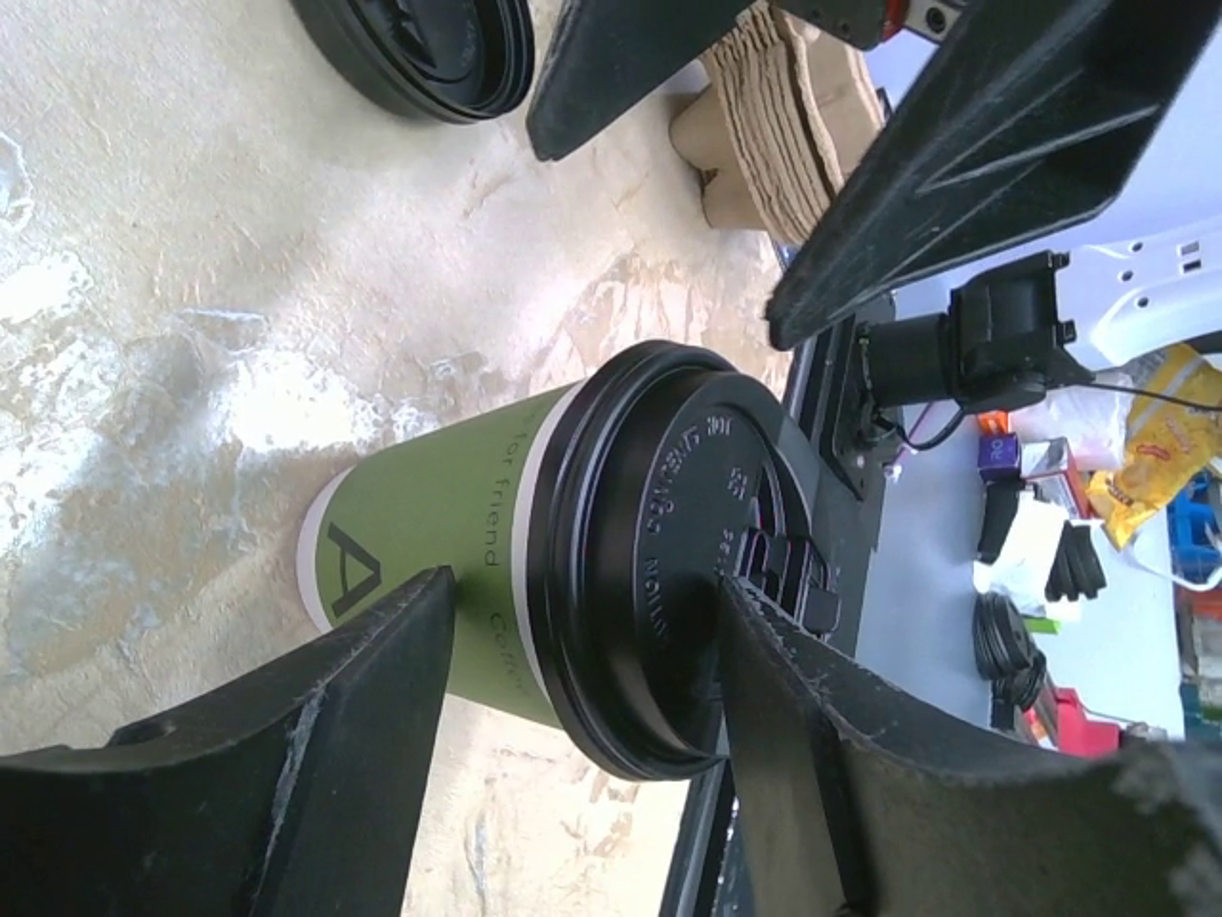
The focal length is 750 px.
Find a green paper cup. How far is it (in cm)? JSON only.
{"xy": [587, 511], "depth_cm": 12.8}
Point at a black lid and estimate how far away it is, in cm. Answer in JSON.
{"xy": [451, 62], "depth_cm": 25.0}
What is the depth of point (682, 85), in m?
0.392
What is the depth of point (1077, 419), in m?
0.838
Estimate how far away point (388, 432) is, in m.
0.231
